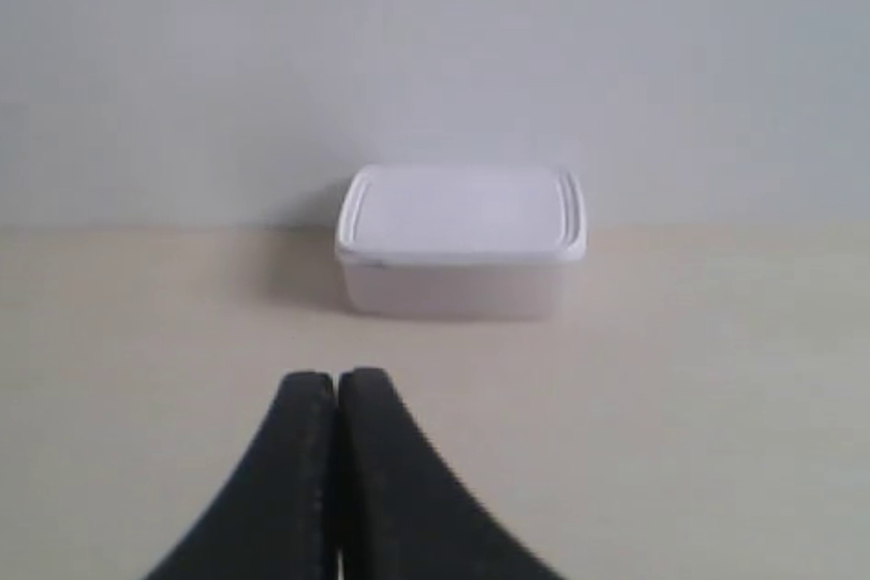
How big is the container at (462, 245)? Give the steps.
True size ≈ 18.5 cm
Opposite edges: (335, 242), (585, 242)
Size in pixels = 585 - 335 = 250 px
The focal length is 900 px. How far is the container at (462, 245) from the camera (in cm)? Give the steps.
Distance from the camera = focal length * true size / size in pixels = 900 * 18.5 / 250 = 66.6 cm
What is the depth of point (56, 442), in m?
0.640
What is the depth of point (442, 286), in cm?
68.6
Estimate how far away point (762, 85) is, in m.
0.708
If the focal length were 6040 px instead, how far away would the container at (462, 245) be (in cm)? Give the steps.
Distance from the camera = focal length * true size / size in pixels = 6040 * 18.5 / 250 = 447.0 cm
